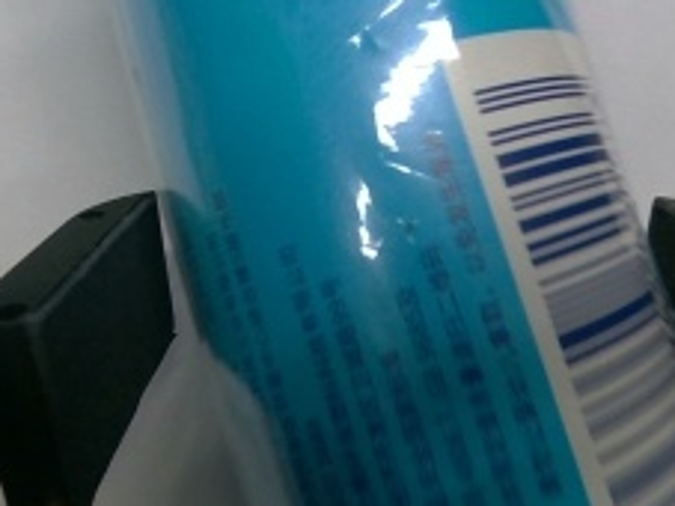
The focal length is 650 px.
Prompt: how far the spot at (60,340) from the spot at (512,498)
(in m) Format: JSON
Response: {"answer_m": 0.052}

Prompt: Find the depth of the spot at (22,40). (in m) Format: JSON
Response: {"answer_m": 0.114}

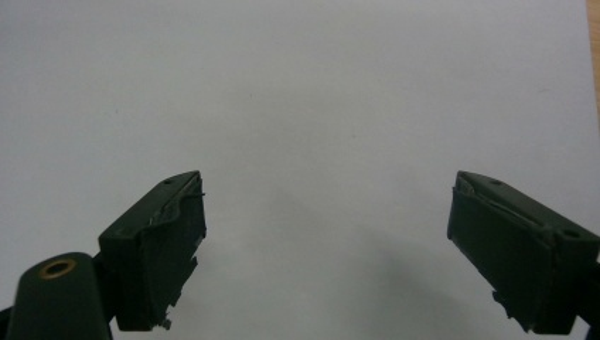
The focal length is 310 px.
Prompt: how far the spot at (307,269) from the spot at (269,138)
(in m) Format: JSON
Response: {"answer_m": 0.063}

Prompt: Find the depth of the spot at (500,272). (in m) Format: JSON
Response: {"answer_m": 0.072}

